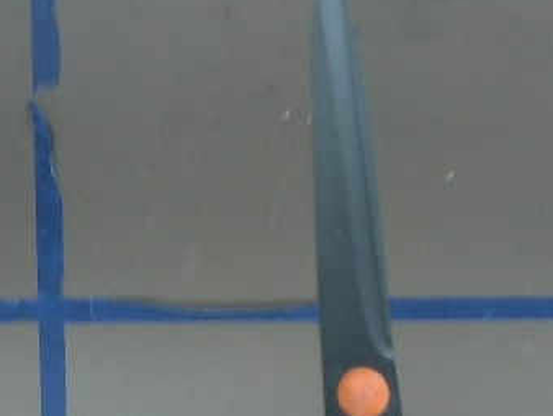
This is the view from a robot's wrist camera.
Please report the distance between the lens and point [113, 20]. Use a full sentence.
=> The camera's distance to point [113, 20] comes out to 28.8 centimetres.
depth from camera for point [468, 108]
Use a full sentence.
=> Point [468, 108] has a depth from the camera of 30.4 centimetres.
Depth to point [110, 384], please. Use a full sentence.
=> Along the camera's viewing axis, point [110, 384] is 30.6 centimetres out.
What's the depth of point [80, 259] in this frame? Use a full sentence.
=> From the lens, point [80, 259] is about 29.9 centimetres away.
